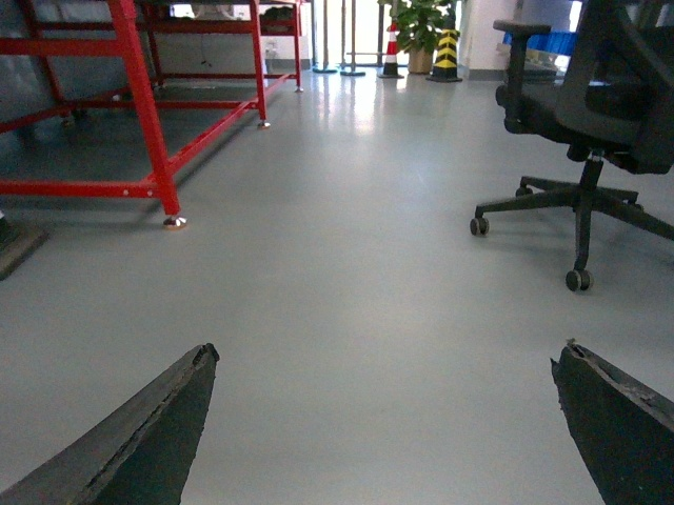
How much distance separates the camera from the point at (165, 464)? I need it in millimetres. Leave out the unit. 81
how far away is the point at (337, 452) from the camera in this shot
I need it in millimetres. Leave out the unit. 720
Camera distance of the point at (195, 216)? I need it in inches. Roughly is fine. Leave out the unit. 59
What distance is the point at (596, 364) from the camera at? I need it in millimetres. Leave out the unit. 86
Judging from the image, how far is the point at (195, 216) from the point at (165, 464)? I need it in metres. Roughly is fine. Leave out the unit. 1.53
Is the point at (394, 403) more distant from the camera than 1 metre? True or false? false
